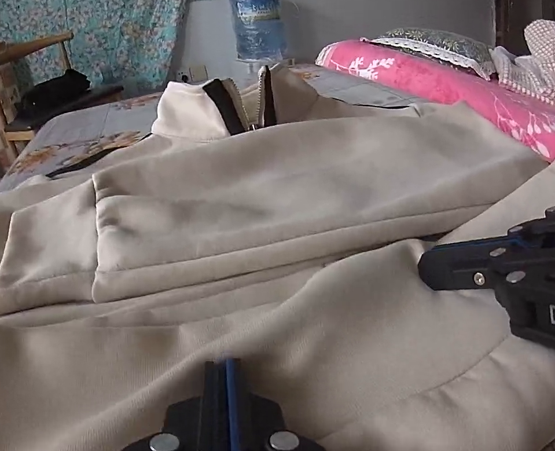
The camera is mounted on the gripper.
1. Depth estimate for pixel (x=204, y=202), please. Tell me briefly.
About 8.3 inches from the camera.
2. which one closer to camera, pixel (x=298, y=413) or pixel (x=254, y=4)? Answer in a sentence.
It's pixel (x=298, y=413).
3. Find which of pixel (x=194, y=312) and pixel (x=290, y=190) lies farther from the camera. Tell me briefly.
Pixel (x=290, y=190), I'd say.
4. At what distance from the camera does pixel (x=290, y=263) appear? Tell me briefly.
About 6.3 inches.
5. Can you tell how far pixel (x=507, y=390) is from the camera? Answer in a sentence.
Its depth is about 4.3 inches.
